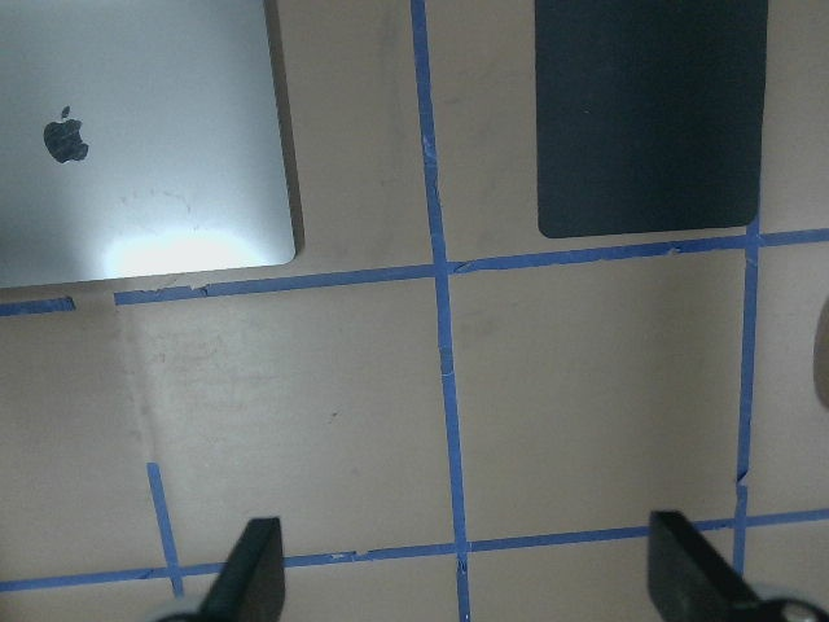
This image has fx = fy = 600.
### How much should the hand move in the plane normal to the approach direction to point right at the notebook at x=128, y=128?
Left: 21.7 centimetres, up: 15.6 centimetres.

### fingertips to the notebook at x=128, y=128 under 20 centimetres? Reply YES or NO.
NO.

